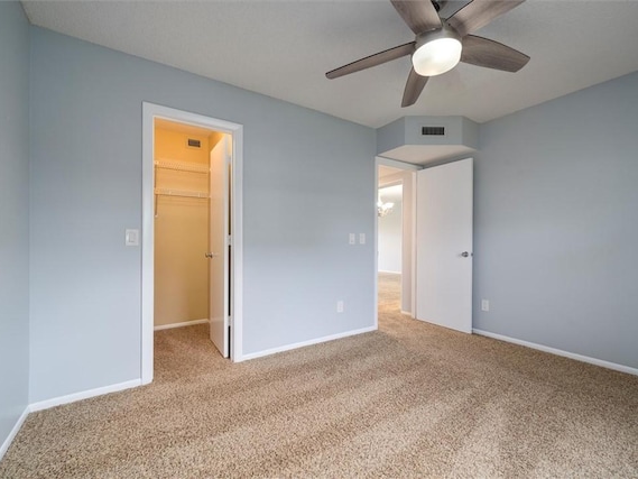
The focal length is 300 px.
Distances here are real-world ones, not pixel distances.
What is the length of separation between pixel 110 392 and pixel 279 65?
2.67 metres

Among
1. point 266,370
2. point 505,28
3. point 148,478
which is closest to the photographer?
point 148,478

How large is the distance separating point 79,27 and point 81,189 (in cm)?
102

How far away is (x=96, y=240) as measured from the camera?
2101 mm

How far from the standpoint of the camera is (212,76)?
2.51 meters

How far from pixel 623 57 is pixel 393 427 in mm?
3030

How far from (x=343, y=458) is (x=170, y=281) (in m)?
3.08

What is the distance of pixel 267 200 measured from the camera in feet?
9.18

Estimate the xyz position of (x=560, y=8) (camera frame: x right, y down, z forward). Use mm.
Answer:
(1394, -1333, 1640)

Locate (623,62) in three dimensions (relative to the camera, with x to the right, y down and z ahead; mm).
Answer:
(2292, -1330, 2109)

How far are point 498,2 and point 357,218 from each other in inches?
90.2

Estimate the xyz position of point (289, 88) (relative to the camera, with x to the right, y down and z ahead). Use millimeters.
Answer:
(-252, -1346, 2647)

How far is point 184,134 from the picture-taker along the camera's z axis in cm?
379

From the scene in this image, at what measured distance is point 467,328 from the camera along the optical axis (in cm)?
332

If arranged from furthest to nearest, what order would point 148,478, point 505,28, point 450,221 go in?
1. point 450,221
2. point 505,28
3. point 148,478

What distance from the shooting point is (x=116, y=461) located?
1.46m

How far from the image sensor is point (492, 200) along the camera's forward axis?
3.21 metres

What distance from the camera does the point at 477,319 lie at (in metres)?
3.35

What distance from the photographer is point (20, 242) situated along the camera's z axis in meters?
1.77

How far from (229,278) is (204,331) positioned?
4.01 ft

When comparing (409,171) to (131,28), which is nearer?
(131,28)

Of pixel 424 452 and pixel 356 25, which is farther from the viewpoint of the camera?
pixel 356 25
